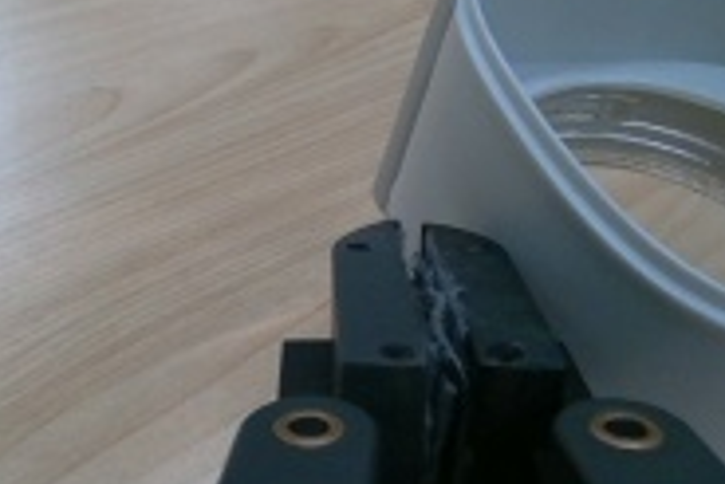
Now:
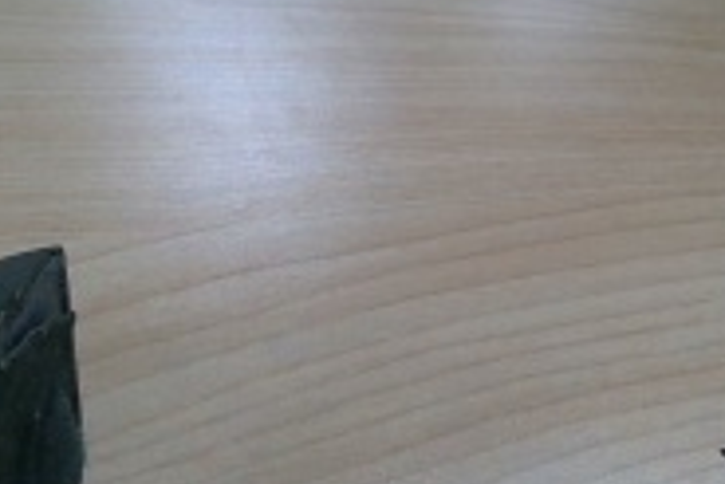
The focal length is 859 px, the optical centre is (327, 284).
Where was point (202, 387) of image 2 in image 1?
out of view
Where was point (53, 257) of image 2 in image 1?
on the gripper
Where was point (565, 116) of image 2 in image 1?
out of view
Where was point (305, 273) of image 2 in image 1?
out of view
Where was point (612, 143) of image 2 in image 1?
out of view
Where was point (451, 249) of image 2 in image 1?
out of view
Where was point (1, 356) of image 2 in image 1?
on the gripper
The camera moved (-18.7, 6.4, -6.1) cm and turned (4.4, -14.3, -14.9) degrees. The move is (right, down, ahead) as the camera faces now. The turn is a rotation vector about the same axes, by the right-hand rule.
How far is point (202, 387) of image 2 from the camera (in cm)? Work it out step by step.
Same point in image 1: out of view, so can't triangulate
Estimated depth ≈ 14.6 cm
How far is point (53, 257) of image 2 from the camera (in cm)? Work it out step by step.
Same point in image 1: it moves with the camera, so can't triangulate
Estimated depth ≈ 9.2 cm
